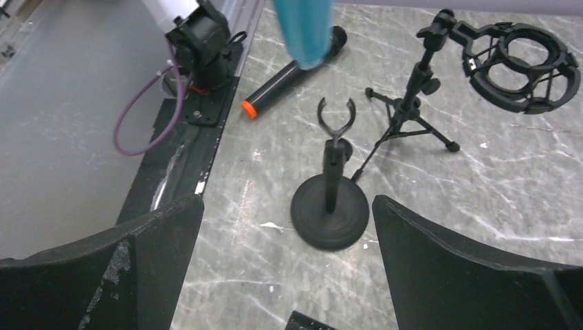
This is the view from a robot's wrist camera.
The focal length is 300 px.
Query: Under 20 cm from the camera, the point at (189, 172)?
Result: Nope
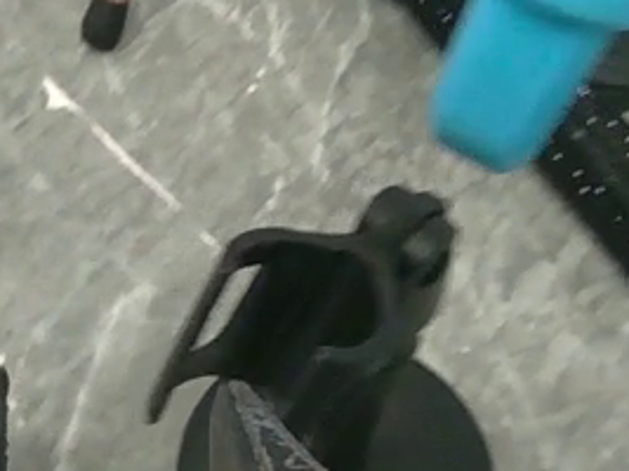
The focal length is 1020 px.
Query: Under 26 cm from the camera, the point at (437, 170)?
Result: Nope
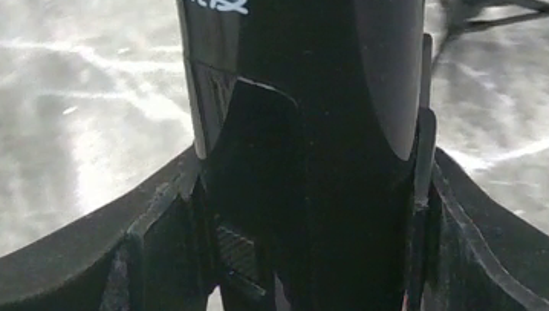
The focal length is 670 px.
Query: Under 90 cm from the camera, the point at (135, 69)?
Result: Yep
